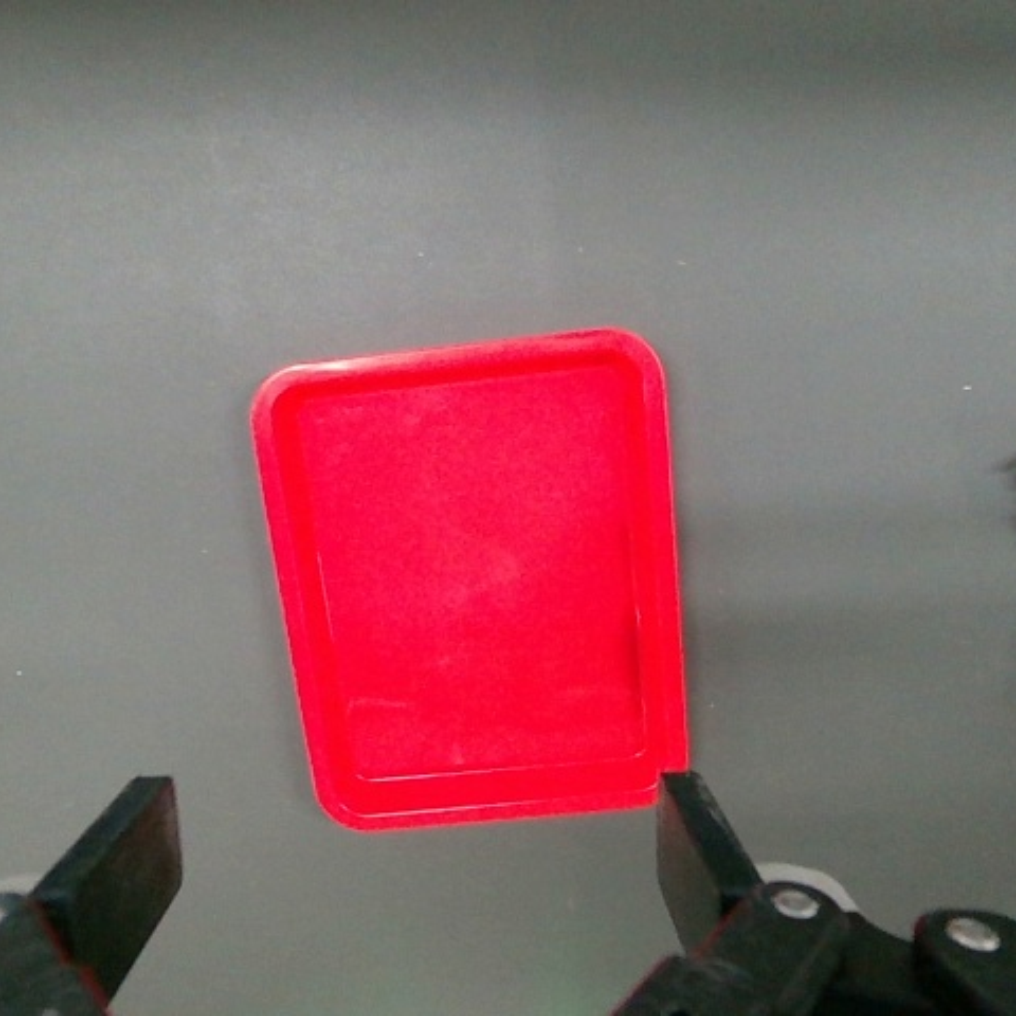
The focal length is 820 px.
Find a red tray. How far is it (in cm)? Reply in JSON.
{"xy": [468, 498], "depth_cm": 56.6}
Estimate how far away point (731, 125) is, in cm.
51.1
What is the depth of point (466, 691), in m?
0.598
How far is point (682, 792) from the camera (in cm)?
13.8
